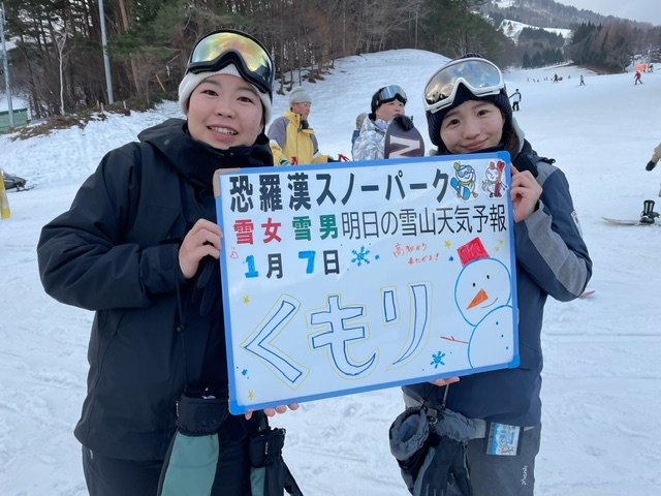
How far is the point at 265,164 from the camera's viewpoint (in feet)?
5.89

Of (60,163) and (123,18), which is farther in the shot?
(123,18)

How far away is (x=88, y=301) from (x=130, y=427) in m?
0.42

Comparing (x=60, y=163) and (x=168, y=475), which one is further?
(x=60, y=163)

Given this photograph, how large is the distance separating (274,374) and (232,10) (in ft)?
107

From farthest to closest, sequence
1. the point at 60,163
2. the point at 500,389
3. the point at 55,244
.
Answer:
the point at 60,163, the point at 500,389, the point at 55,244

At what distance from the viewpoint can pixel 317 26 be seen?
3272 centimetres

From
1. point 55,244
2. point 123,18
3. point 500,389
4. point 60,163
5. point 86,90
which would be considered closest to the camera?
point 55,244

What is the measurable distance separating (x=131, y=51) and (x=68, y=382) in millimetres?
22754

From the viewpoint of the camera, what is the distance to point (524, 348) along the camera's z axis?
176 cm

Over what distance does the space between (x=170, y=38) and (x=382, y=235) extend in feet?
92.4

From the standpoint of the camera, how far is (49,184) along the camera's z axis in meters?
15.0

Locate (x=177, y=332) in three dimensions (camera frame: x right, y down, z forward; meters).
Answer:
(-0.49, 0.27, 1.50)

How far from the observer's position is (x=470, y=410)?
1.75 meters

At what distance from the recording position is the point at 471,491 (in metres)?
1.71

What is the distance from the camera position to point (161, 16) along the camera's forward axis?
2238cm

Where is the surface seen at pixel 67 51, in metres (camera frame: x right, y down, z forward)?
(-17.12, -12.82, 30.45)

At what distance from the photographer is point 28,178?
15484mm

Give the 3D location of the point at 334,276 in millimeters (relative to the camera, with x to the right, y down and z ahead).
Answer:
(12, 94, 1554)

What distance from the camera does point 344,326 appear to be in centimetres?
157

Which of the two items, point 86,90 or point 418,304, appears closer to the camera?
point 418,304

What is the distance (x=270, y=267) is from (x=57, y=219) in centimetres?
68

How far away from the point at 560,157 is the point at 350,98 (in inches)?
698
